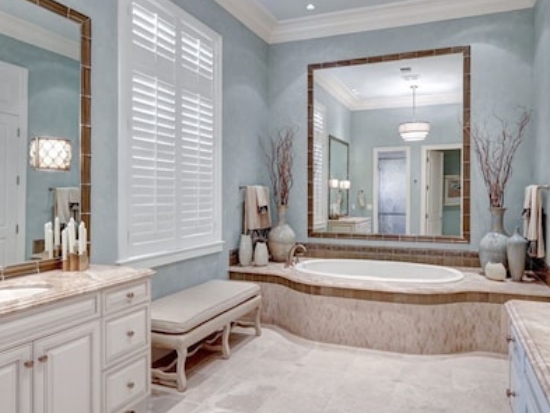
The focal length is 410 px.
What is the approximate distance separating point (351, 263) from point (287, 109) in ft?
6.11

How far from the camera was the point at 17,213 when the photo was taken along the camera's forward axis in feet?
7.52

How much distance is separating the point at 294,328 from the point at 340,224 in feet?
4.42

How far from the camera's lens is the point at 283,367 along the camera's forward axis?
3.06 metres

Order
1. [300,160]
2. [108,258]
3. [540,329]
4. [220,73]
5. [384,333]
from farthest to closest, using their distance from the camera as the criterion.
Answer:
1. [300,160]
2. [220,73]
3. [384,333]
4. [108,258]
5. [540,329]

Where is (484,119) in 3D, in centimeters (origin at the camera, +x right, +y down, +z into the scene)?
(202, -83, 376)

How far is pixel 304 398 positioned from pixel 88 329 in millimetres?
1350

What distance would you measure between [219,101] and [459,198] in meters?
2.51

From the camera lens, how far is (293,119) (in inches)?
182

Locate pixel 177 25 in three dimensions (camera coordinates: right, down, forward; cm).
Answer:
(-77, -144, 335)

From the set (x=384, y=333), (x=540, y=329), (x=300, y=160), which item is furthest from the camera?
(x=300, y=160)

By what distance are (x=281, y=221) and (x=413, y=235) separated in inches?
55.6

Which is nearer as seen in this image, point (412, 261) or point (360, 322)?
point (360, 322)

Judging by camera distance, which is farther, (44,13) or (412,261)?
(412,261)

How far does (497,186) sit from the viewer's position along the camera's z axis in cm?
363

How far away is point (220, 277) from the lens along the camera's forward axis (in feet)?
13.1

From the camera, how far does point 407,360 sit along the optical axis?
3.11m

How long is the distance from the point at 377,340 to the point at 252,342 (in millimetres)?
1058

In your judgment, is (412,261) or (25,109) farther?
(412,261)

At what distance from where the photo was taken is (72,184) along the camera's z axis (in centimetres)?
254

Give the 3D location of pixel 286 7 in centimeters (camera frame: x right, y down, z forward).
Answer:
(12, -200, 411)

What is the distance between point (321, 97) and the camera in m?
4.60

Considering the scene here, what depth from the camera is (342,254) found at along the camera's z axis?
4.40 m
